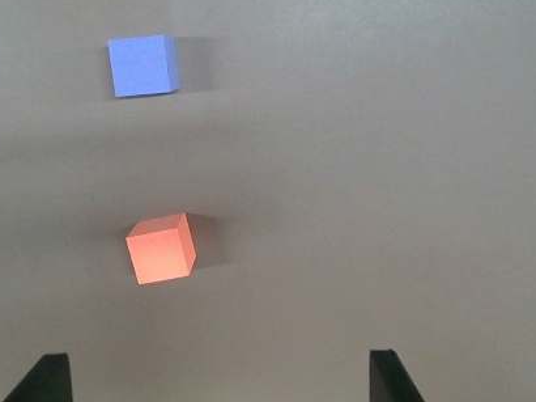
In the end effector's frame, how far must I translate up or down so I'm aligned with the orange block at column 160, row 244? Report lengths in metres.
Down: 0.069 m
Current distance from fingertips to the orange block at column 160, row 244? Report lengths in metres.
~0.435 m
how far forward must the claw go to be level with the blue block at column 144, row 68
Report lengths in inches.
~15.3 in
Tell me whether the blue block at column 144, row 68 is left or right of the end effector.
Left
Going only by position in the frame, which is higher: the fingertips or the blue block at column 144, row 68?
The blue block at column 144, row 68
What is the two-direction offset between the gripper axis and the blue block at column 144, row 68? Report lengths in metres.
Left: 0.101 m and up: 0.128 m
